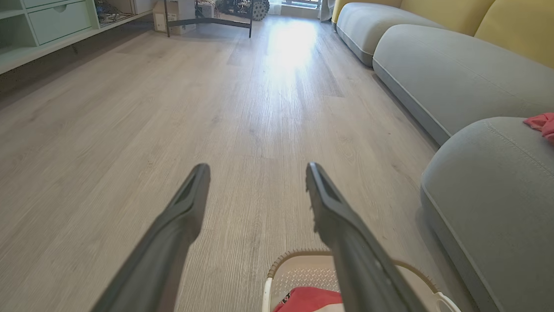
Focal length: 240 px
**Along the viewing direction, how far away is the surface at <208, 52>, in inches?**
68

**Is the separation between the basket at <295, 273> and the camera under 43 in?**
yes

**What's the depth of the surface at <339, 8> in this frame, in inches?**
105

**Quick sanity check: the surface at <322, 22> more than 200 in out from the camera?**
no

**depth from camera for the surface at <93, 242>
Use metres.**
0.56

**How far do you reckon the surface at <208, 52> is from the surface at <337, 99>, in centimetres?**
104

